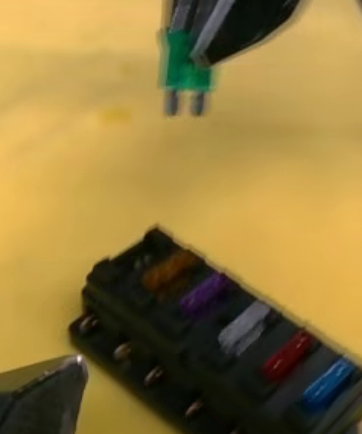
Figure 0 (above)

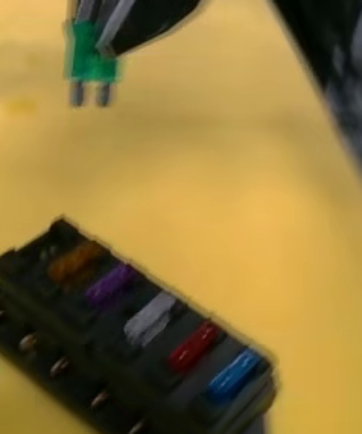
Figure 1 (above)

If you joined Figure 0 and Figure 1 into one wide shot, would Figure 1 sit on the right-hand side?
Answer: Yes.
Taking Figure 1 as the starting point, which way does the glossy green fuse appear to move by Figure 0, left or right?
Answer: Right.
